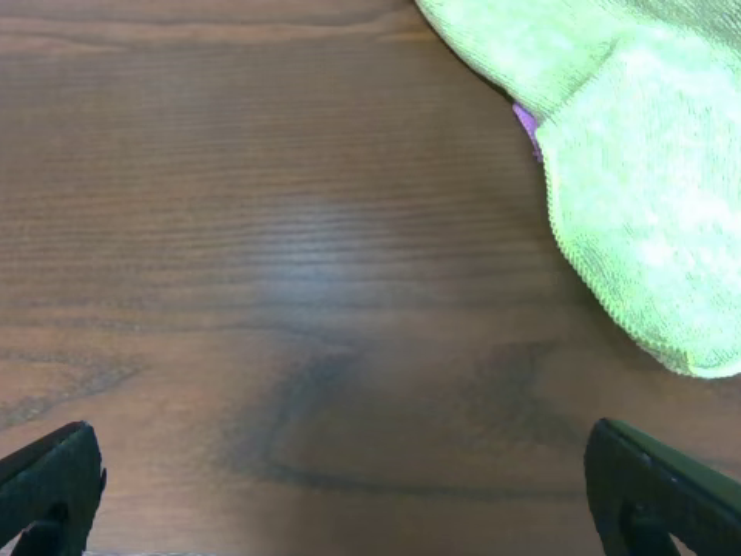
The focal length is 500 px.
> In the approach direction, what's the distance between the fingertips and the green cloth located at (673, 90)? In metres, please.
0.154 metres
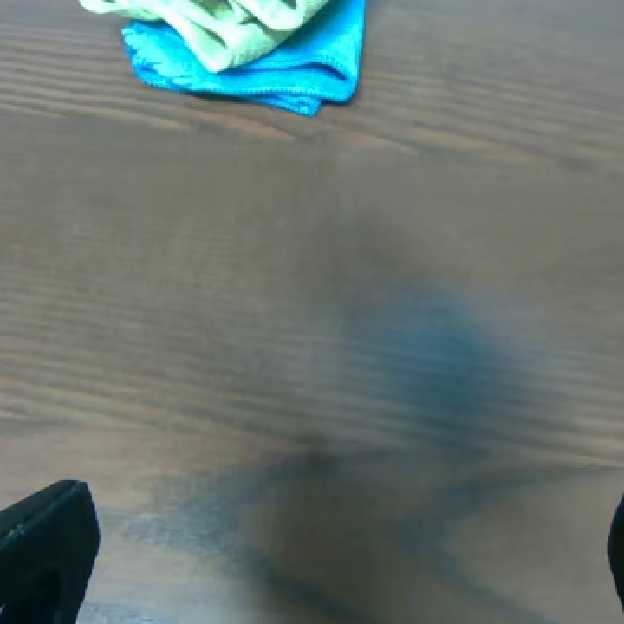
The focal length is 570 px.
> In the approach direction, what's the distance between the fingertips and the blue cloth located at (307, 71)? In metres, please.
0.295 metres
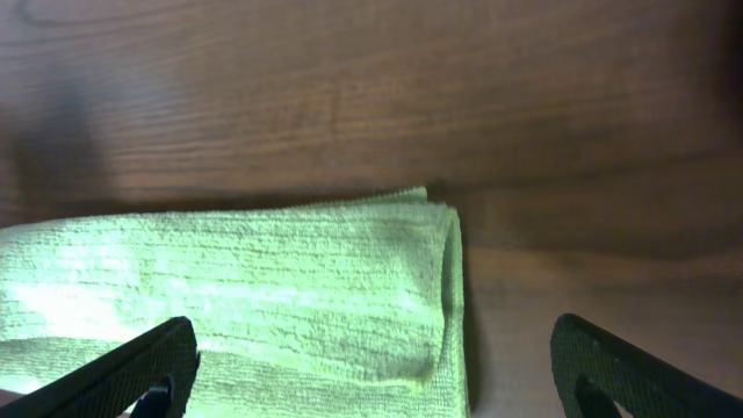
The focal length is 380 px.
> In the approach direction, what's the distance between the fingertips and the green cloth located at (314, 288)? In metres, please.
0.068 metres
